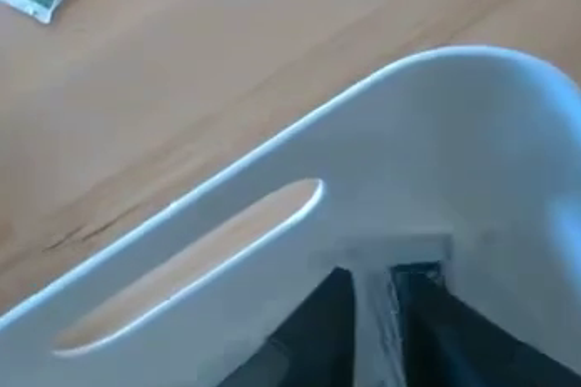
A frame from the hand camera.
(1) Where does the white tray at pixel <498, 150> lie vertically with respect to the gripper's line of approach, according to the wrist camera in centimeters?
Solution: up: 3.1
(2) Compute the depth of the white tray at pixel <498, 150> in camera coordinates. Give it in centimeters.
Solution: 9.9
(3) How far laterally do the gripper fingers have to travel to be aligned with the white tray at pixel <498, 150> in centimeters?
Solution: right: 2.0
